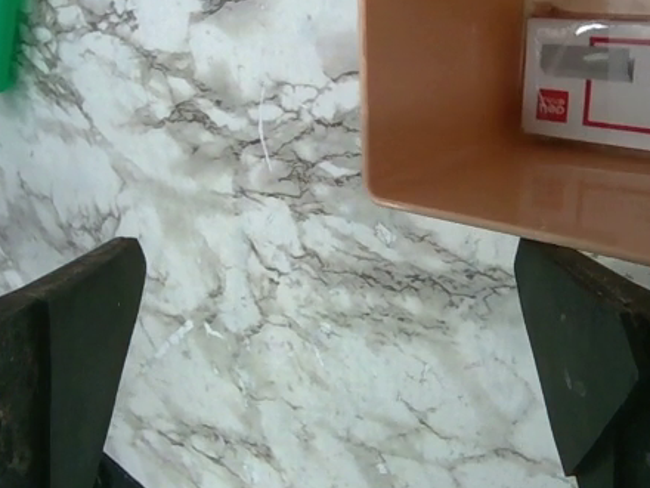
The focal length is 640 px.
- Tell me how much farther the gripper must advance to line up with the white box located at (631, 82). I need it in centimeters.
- Still 5.7 cm.
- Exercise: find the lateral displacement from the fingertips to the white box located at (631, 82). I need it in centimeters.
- 8.7 cm to the right to line up with the white box located at (631, 82).
